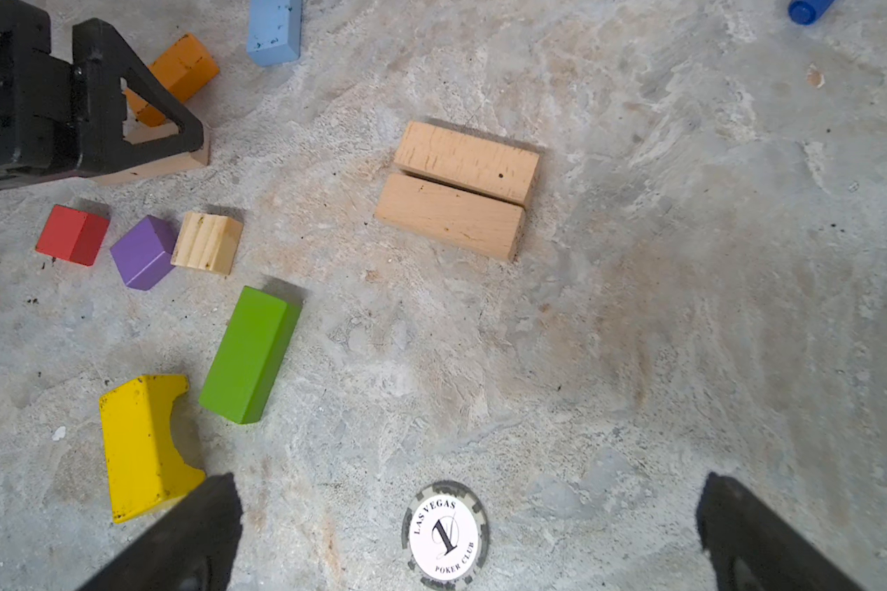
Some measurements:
If the robot must leave behind whichever item appears nearer the top of the photo, which of the green bar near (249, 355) or the red cube near (77, 230) does it take?
the green bar

If I'm facing the camera, should I look to my right or left of the poker chip near (445, 527) to find the red cube near (77, 230)?
right

Is the list [the green bar, the red cube near (77, 230)] already sorted by image x from smallest to largest, with x growing rightward?
no

